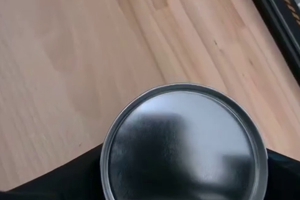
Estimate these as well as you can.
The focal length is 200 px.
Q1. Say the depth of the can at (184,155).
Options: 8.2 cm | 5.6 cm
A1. 8.2 cm

